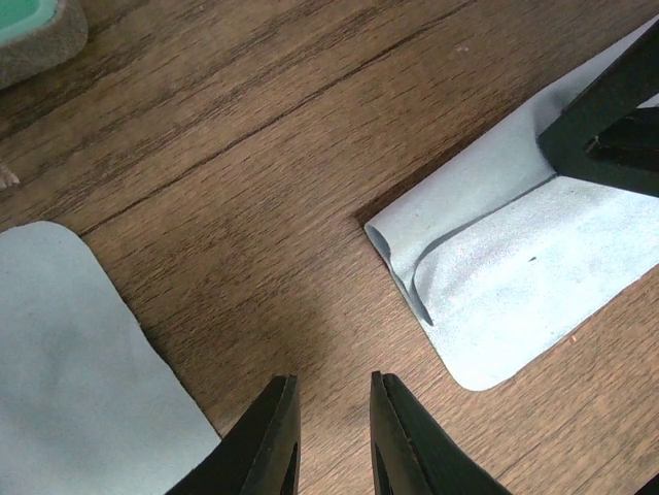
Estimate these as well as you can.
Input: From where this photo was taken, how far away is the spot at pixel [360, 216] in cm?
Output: 12.2 centimeters
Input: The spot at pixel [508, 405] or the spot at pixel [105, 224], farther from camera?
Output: the spot at pixel [508, 405]
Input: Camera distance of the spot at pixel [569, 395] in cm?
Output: 13.8 centimeters
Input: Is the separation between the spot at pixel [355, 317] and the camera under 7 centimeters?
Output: nope
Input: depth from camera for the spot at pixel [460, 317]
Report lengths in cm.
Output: 12.8 centimeters
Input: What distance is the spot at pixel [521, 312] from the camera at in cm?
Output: 13.2 centimeters
